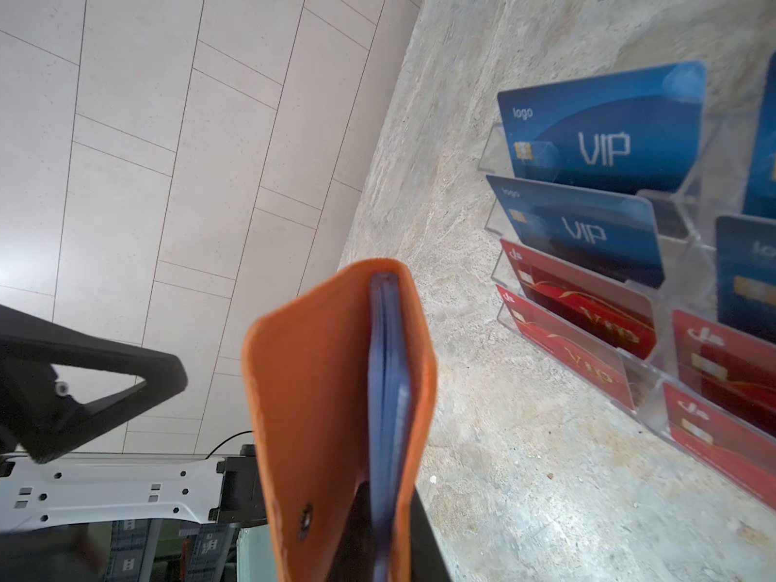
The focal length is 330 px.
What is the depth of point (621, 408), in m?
0.179
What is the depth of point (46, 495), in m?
0.317
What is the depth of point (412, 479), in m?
0.064
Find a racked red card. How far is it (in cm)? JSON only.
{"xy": [715, 437], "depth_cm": 12.8}
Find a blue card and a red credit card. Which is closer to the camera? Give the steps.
Blue card: at (608, 132), depth ≈ 12.0 cm
Red credit card: at (608, 310), depth ≈ 14.9 cm
Comparison: 12.0 < 14.9
Answer: blue card
